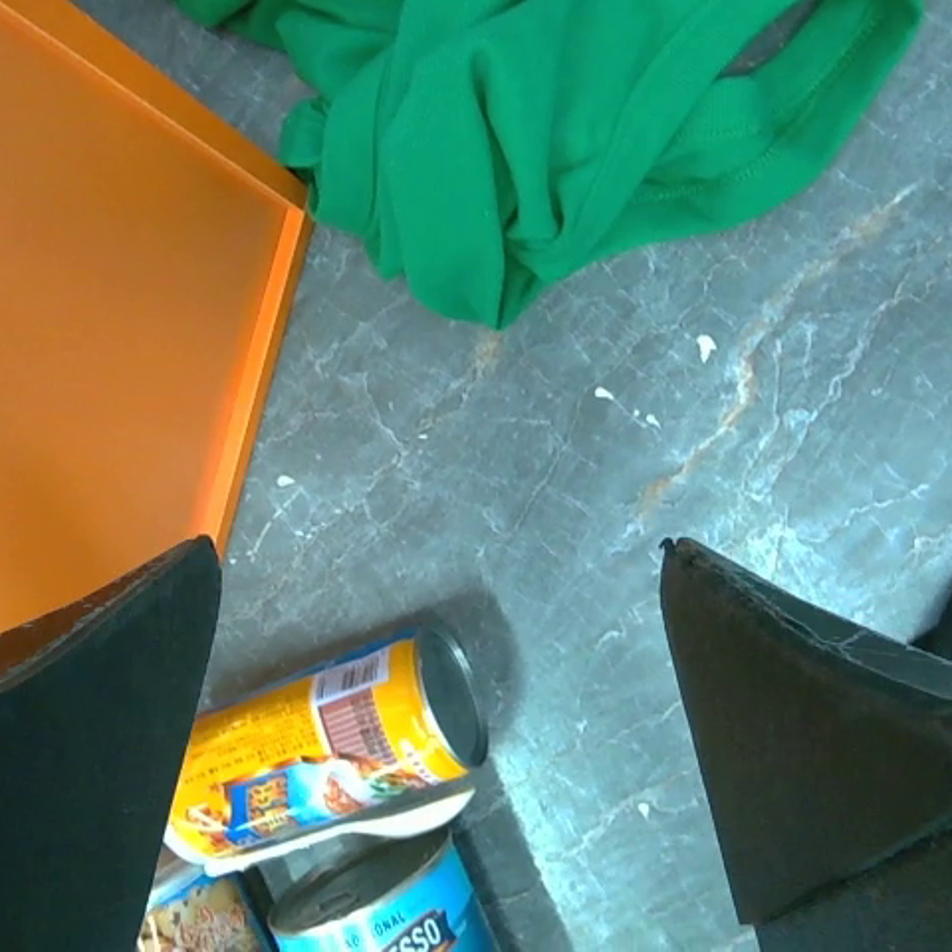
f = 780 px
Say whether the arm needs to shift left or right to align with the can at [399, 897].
Left
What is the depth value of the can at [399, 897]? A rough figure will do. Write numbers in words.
Two hundred ninety-seven millimetres
